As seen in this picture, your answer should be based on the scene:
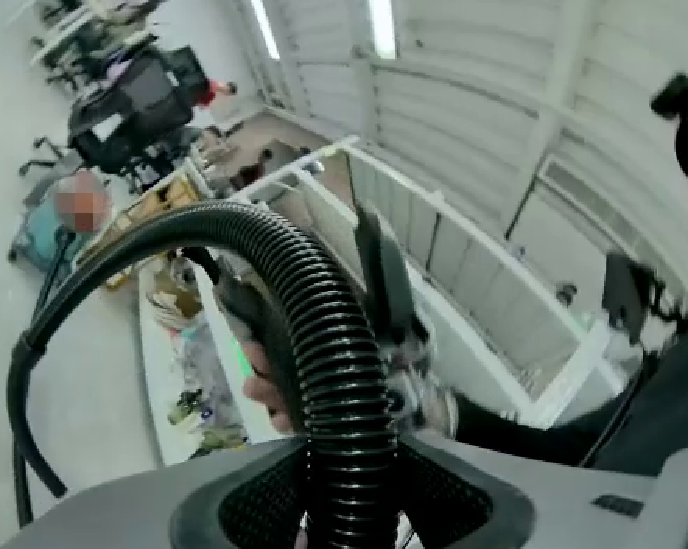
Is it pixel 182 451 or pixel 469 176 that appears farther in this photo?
pixel 469 176

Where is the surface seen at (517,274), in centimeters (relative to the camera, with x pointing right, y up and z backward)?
(77.7, 2.8, -92.3)

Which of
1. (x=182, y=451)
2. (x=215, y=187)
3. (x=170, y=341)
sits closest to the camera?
(x=182, y=451)

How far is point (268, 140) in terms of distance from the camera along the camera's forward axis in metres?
3.798

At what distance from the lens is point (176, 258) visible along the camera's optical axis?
1450 millimetres

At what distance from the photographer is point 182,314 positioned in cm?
142.6

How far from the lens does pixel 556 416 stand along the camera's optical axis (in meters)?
0.564

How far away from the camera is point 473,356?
2.482 ft

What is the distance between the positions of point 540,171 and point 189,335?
2.477 metres

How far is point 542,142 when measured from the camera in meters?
1.177

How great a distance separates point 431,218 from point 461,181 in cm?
125.5

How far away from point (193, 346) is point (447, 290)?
67.58 inches

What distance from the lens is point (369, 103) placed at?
8.630 ft

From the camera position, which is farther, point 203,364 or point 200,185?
point 200,185

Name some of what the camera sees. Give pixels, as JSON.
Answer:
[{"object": "hose", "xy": [321, 332]}]

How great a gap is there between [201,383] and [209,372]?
0.111 m

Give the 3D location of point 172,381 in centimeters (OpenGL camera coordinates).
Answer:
(-87.6, -50.2, -95.1)

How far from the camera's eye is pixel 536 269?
5.228ft
